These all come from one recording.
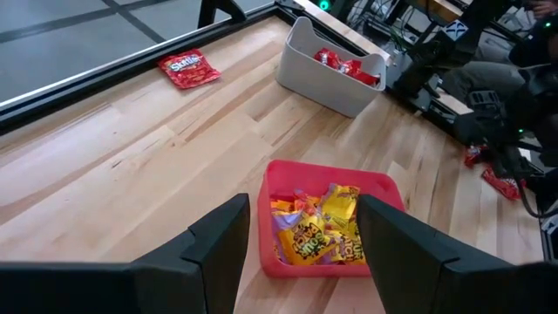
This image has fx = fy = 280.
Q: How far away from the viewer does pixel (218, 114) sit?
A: 44.2 centimetres
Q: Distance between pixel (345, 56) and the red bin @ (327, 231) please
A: 40.0 centimetres
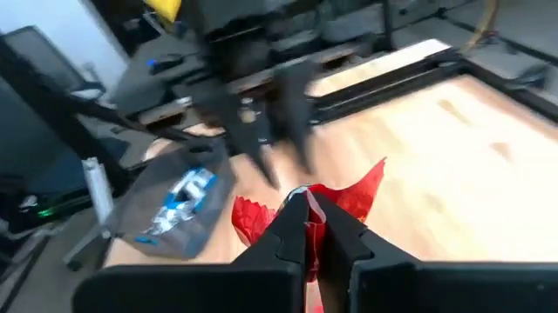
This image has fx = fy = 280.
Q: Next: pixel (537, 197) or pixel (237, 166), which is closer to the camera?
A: pixel (537, 197)
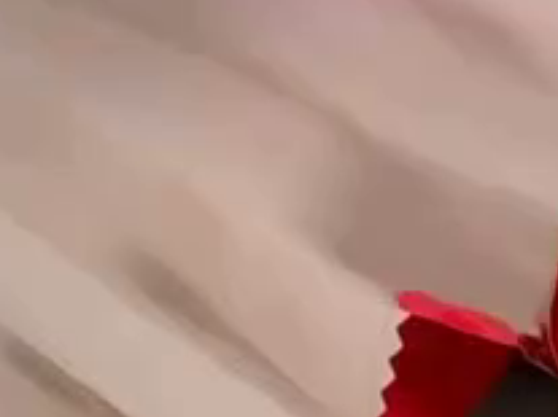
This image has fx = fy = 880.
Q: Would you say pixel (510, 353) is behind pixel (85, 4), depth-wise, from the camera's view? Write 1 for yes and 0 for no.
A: 0
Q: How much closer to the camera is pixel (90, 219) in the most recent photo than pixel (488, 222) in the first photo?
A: 18.1 centimetres
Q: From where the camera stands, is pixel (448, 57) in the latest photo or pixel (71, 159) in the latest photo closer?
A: pixel (448, 57) in the latest photo
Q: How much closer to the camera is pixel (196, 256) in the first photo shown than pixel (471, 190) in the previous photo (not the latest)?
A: 30.3 centimetres
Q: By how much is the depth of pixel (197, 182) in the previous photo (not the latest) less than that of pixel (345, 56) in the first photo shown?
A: 8.7 centimetres
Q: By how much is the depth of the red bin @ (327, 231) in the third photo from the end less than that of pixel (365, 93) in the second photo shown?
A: 24.2 centimetres
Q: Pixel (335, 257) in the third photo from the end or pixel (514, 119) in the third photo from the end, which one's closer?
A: pixel (335, 257) in the third photo from the end
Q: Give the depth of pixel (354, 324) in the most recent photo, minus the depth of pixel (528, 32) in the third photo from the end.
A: -114.5 centimetres
